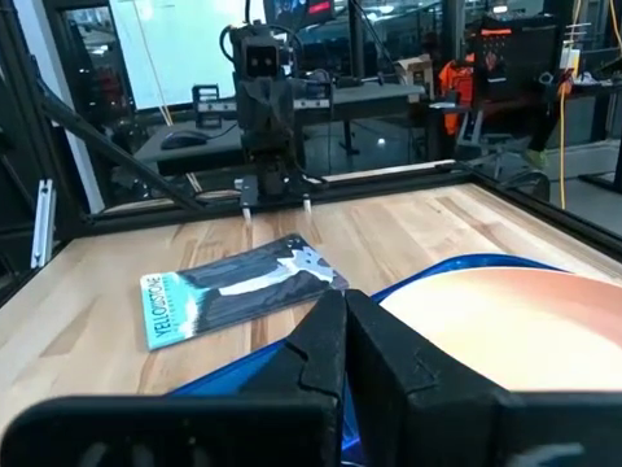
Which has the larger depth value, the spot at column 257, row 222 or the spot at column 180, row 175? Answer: The spot at column 180, row 175 sits farther back.
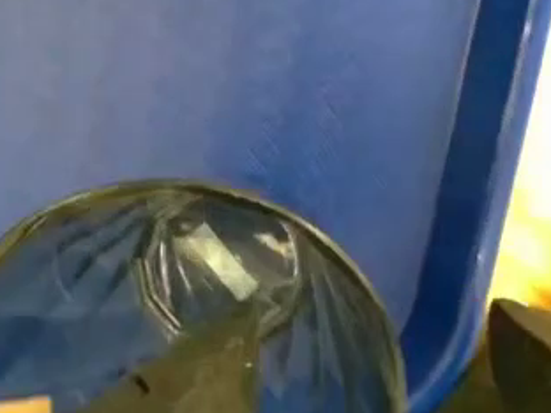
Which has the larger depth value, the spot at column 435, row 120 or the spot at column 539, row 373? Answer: The spot at column 435, row 120 sits farther back.
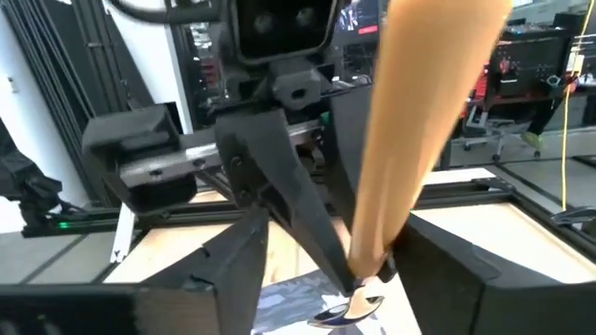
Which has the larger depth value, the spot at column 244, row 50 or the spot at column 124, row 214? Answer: The spot at column 124, row 214 sits farther back.
